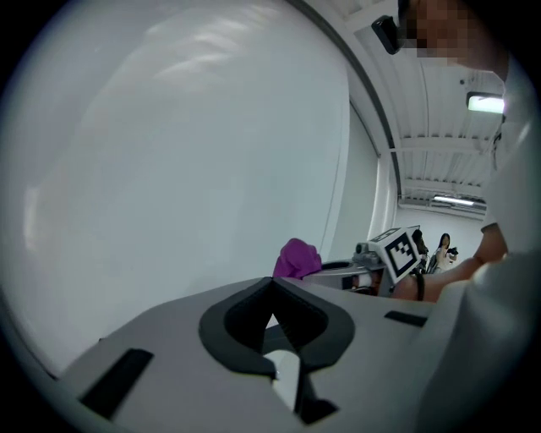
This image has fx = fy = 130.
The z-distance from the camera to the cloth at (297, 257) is 18.4 cm.
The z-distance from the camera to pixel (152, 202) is 20.5 cm.
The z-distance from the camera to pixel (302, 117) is 39.5 cm.
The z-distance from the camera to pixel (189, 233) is 25.7 cm.
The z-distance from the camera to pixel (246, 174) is 31.5 cm.
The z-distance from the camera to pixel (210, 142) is 25.2 cm.
